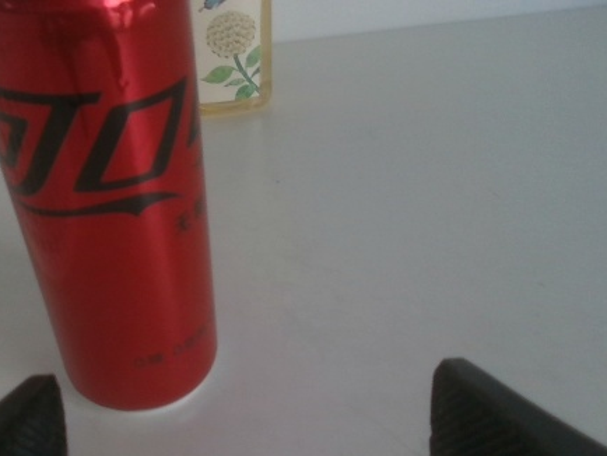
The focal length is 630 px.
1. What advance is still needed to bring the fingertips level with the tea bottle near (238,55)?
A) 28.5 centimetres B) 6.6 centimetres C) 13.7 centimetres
A) 28.5 centimetres
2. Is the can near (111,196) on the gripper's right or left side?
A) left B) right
A) left
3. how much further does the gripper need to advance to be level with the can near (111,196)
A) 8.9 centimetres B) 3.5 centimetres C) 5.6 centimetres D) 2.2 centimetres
C) 5.6 centimetres
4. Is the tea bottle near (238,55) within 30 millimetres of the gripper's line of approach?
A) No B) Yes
A) No
